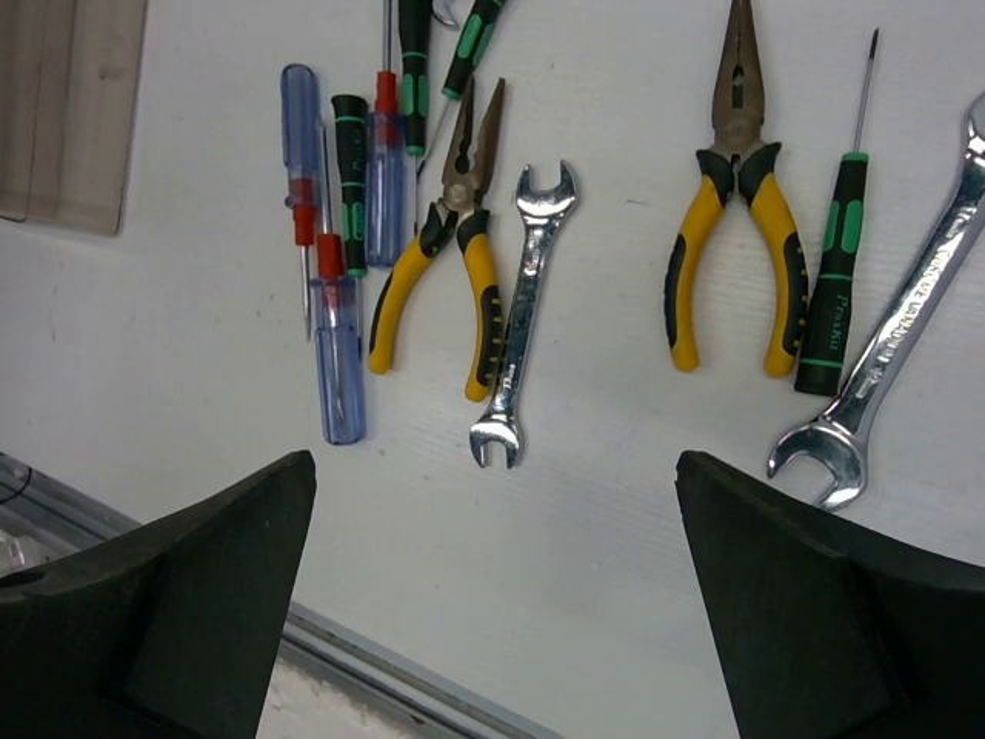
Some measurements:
Which way should the end effector shift to line up with the small polished open-end wrench at pixel (516, 324), left or right?
A) right B) left
Answer:
A) right
Distance of the green-and-black precision screwdriver from the gripper fingertips?
A) 12 cm B) 17 cm C) 35 cm D) 24 cm
Answer:
B) 17 cm
20 cm forward along the gripper axis — would that still leave it short of the larger chrome wrench at pixel (908, 324)?
A) No B) Yes
Answer:
A) No
Would a 30 cm advance of the TCP along its approach vector fall short of the small polished open-end wrench at pixel (516, 324)?
A) Yes B) No
Answer:
B) No
